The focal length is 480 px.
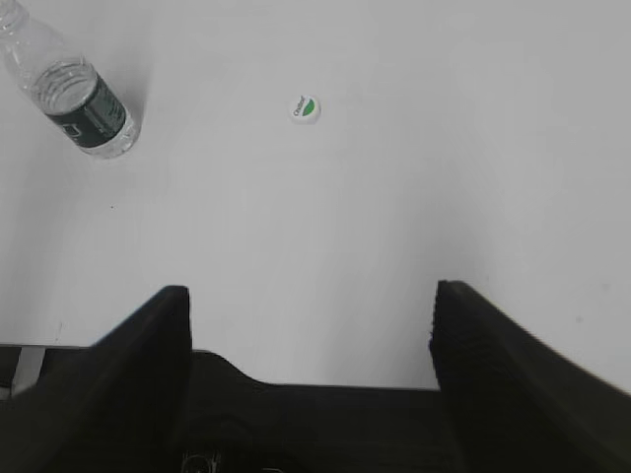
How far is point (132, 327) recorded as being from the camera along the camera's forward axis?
95 millimetres

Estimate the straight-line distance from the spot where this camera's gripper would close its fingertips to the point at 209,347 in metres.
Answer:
0.31

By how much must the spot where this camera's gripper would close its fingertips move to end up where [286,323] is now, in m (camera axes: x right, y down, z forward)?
(-0.025, 0.062, 0.283)

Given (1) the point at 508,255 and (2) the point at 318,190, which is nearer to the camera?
(1) the point at 508,255

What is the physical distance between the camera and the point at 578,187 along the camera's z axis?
42.5cm

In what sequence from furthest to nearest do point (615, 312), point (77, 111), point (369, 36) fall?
point (369, 36), point (77, 111), point (615, 312)

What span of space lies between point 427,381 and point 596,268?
0.549ft

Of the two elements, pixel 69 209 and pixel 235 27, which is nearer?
pixel 69 209

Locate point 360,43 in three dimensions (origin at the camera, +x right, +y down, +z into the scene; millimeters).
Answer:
(45, -185, 513)

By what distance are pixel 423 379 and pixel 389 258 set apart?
0.10 meters

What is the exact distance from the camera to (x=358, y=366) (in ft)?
1.26

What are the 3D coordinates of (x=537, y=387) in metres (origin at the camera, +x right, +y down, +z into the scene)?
(0.034, 0.026, 0.074)

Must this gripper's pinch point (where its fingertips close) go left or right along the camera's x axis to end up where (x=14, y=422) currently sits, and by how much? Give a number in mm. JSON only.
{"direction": "left", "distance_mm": 41}

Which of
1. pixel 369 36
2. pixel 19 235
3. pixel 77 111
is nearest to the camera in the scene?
pixel 77 111

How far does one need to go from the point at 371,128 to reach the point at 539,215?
0.561ft

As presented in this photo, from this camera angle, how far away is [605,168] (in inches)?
16.92

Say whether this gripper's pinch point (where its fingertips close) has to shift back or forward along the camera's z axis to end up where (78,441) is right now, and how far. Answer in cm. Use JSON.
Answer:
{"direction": "back", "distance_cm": 5.4}

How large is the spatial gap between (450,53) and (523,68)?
0.07 meters

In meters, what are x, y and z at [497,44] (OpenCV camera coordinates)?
(0.182, -0.176, 0.494)

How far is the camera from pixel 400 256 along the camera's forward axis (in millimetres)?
417

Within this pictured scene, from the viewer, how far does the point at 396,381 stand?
1.238 feet

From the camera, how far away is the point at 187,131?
0.49 m

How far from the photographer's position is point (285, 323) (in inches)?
15.90

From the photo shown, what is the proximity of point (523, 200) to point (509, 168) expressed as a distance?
33 millimetres

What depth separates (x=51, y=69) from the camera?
39.5 cm

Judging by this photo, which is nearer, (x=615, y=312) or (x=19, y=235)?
(x=615, y=312)

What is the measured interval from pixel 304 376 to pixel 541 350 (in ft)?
1.05
